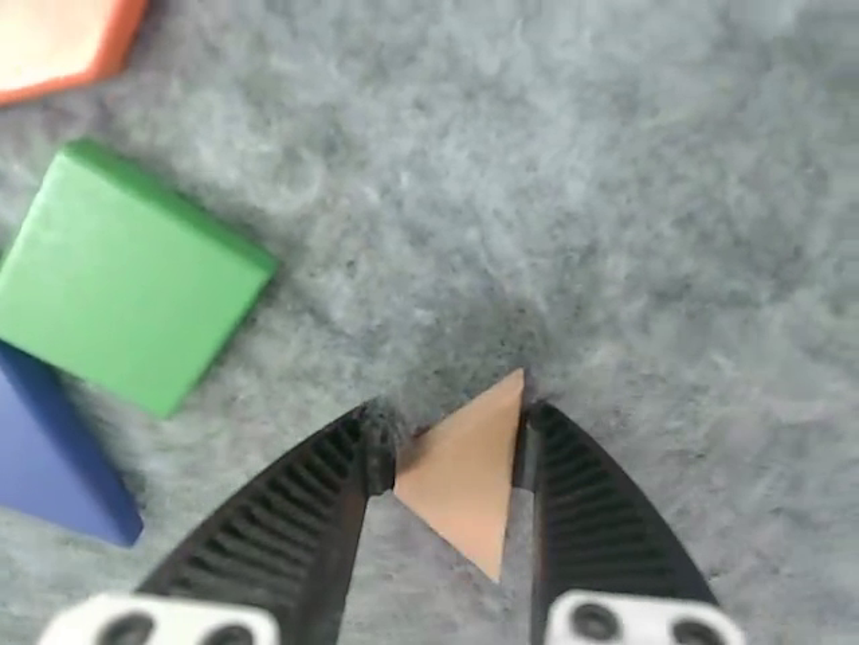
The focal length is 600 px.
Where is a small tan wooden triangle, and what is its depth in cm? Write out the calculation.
Position in the image: (454, 484)
Edges: (408, 462), (510, 475)
Size in the image = √((510 - 408)² + (475 - 462)²) = 103 px
Physical size ≈ 2.1 cm
Distance = focal length · physical size / size in the image = 600 · 2.1 / 103 = 12.2 cm
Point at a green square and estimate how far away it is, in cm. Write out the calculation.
Position in the image: (126, 288)
Edges: (74, 373), (176, 193)
Size in the image = √((176 - 74)² + (373 - 193)²) = 207 px
Physical size ≈ 3.7 cm
Distance = focal length · physical size / size in the image = 600 · 3.7 / 207 = 10.7 cm
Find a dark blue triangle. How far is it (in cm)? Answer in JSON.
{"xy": [58, 477], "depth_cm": 11.8}
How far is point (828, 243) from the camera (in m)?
0.107
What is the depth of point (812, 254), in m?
0.107
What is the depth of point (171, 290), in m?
0.101
